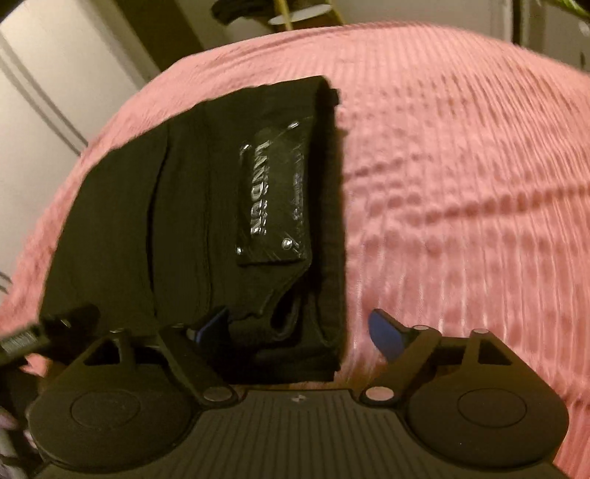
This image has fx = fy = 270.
Q: Camera-to-surface at (214, 264) range?
A: about 167 mm
Q: What distance is the surface at (446, 145) from the camera at?
A: about 193 mm
Q: How far into the scene is the surface at (433, 262), counting from the camera?
A: about 154 mm
Q: How far is the surface at (499, 102) away from the surface at (446, 145)?
A: about 103 mm
Q: How far away from the viewer does the surface at (420, 315) sit?
A: about 141 mm
Q: Which is closer: the surface at (499, 102), the surface at (297, 144)?
A: the surface at (297, 144)
